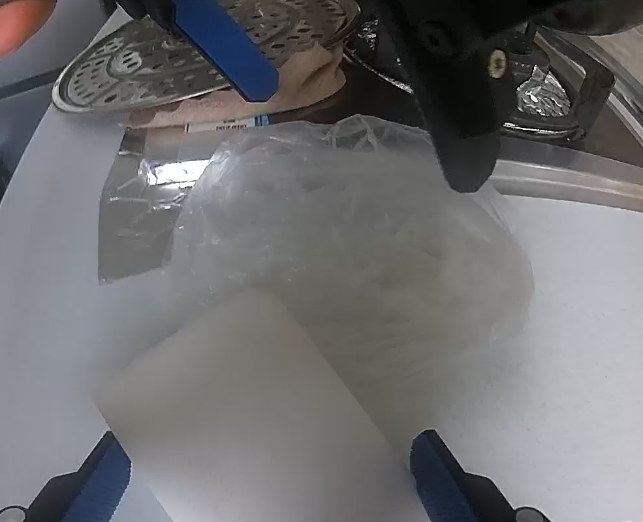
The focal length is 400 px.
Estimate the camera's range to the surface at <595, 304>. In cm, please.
17.4 centimeters
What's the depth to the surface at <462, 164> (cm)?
8.6 centimeters
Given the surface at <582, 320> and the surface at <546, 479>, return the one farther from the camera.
the surface at <582, 320>
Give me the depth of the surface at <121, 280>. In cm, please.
15.8 centimeters
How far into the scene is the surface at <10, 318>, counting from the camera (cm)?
14.2 centimeters
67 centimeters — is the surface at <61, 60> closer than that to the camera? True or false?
false
